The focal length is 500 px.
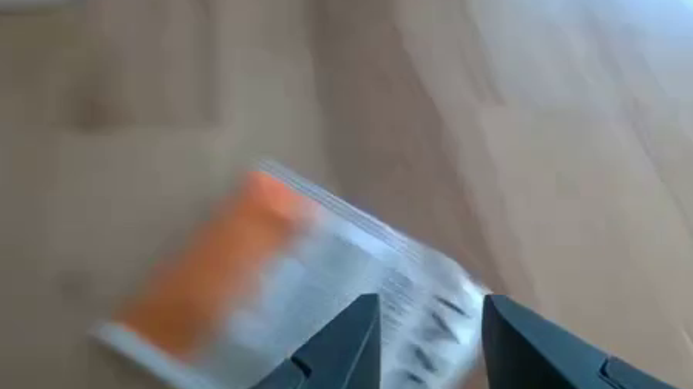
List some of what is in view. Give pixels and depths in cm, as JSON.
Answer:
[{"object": "white-and-orange tea packet", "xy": [283, 304], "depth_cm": 12.6}]

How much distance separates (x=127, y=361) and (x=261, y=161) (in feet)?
0.209

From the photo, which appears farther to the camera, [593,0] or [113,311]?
[593,0]

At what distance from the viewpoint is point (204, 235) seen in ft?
0.444

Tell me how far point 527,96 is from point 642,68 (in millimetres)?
59

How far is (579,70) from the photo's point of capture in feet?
0.620

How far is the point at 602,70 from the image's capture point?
0.191m

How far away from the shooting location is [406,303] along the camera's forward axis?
5.10 inches

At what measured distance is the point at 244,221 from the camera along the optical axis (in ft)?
0.454

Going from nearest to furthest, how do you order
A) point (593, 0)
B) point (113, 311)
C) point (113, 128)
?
point (113, 311), point (113, 128), point (593, 0)

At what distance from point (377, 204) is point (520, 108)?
0.068 meters

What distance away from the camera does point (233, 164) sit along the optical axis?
149 mm

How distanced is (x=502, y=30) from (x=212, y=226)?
13.4 cm

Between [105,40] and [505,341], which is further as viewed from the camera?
[105,40]

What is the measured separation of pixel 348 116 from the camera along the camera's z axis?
0.164 meters

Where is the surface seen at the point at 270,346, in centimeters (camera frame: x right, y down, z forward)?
(-1.8, 3.7, 12.1)

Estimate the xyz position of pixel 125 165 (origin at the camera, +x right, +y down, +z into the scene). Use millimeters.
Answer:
(-60, -8, 145)

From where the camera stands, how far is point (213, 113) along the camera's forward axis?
15.8 centimetres
